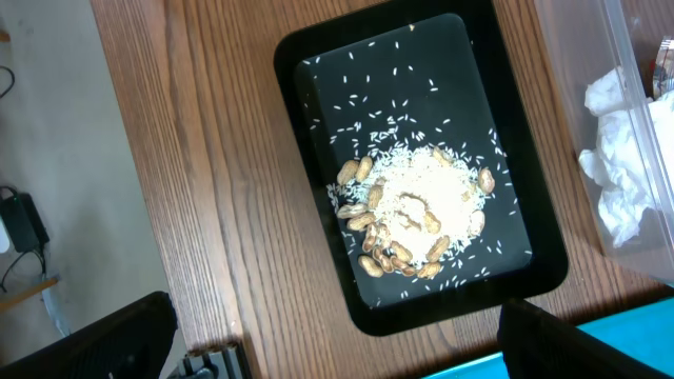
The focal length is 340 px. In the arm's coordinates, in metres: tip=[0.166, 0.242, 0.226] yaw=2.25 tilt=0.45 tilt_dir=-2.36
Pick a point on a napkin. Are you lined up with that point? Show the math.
Napkin: pixel (621, 179)
Going straight down, the gripper lands at: (349, 223)
Error right in the picture: about 0.219 m
Error up in the picture: about 0.042 m
Picture right, in the arm's axes = (cos(yaw), sin(yaw)) = (cos(2.25), sin(2.25)) = (-0.628, 0.778)
Picture up, in the arm's axes = (-sin(yaw), cos(yaw)) = (-0.778, -0.628)
Move = error right * picture right + error up * picture up = 0.219 * (-0.628, 0.778) + 0.042 * (-0.778, -0.628) = (-0.170, 0.144) m
New position = tip + move = (0.166, 0.242) + (-0.170, 0.144) = (-0.004, 0.386) m
Distance to move = sqrt((-0.170)^2 + 0.144^2) = 0.223 m
Lined up (within 0.02 m)? 0.223 >= 0.02, so no
